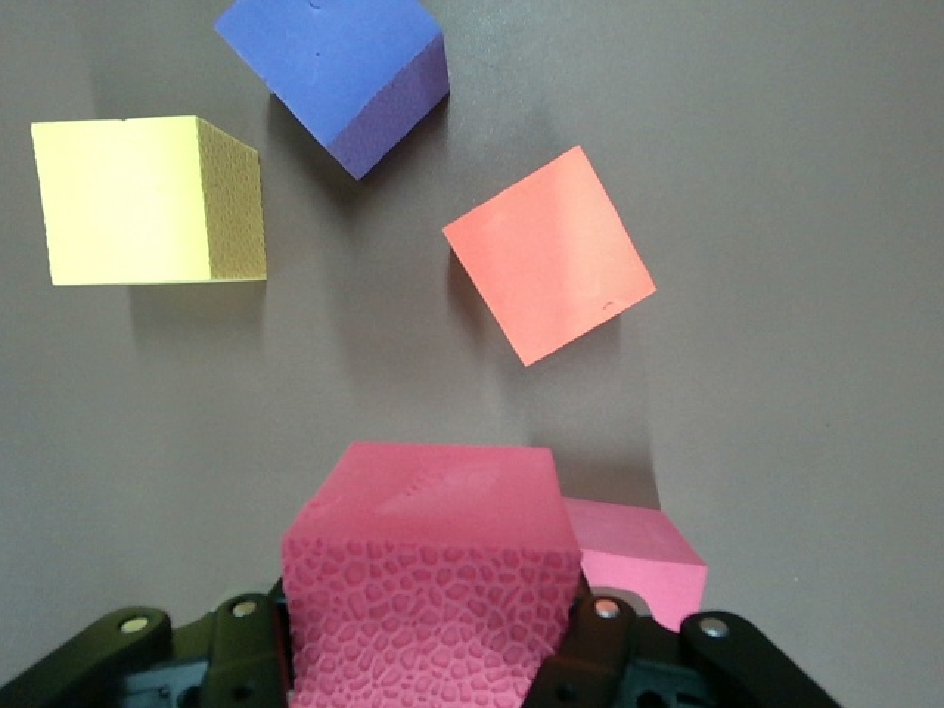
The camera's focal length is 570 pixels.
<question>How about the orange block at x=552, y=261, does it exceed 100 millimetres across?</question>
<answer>no</answer>
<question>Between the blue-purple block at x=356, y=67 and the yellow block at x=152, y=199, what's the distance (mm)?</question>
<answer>Around 91 millimetres, point to point.</answer>
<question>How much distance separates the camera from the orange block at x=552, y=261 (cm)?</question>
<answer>Roughly 21.6 centimetres.</answer>
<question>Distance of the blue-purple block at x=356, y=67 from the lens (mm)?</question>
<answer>207 millimetres.</answer>
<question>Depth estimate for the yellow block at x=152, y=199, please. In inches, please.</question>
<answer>It's roughly 8.4 inches from the lens.</answer>
